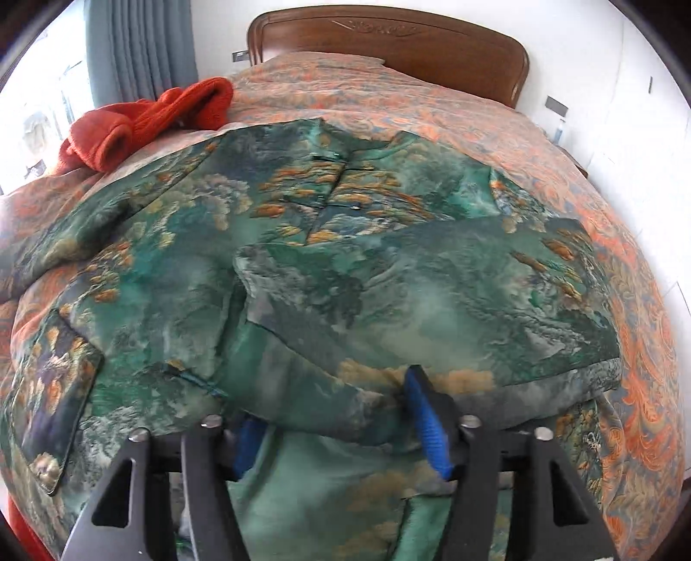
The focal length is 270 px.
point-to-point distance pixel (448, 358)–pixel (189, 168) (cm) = 37.7
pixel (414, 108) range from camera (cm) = 63.9
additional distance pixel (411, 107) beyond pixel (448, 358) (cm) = 50.6
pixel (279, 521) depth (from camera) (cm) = 9.0
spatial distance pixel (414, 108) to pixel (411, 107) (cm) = 1.2
